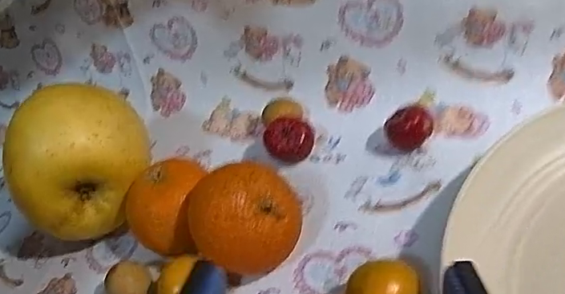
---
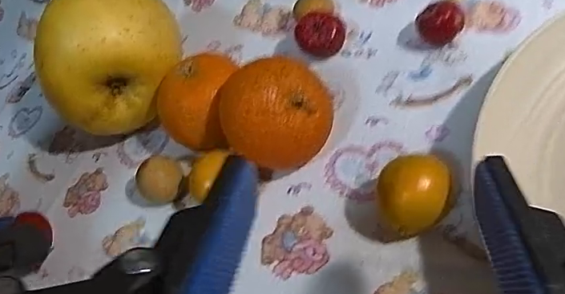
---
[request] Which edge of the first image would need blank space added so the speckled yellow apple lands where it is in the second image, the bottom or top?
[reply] bottom
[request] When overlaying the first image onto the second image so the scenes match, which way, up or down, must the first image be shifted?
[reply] up
